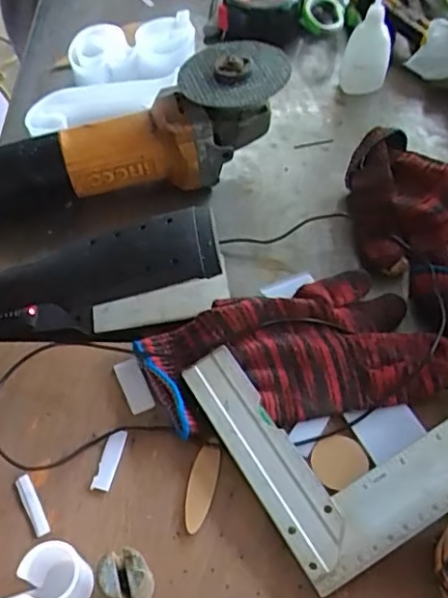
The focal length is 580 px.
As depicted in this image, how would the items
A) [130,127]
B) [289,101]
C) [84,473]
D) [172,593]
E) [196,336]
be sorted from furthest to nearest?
[289,101]
[130,127]
[196,336]
[84,473]
[172,593]

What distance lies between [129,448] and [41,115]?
317mm

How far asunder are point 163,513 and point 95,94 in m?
0.383

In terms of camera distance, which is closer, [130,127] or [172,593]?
[172,593]

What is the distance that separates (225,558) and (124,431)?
0.099 m

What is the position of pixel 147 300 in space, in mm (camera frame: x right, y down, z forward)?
(-56, 2, 422)

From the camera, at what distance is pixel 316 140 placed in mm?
560

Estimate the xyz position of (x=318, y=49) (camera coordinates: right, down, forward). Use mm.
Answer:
(101, -269, 646)

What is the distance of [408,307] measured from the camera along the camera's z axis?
0.441m

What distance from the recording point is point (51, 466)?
35.1 cm

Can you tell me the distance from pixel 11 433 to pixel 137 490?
91 mm

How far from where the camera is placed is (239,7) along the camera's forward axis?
0.622 meters

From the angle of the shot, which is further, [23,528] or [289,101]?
[289,101]

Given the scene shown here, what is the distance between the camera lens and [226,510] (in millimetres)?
338

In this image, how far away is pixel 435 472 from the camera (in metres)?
0.330

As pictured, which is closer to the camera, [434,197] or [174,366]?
[174,366]

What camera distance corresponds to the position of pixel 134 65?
565 millimetres

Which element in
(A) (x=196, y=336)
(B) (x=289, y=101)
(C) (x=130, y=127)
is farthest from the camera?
(B) (x=289, y=101)

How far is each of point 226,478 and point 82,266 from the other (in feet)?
0.544

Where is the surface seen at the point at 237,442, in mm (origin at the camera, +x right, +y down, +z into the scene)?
(7, 86, 348)

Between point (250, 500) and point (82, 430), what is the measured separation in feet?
0.379

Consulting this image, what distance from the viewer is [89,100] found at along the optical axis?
0.530 meters

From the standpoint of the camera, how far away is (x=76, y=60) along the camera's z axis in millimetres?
556
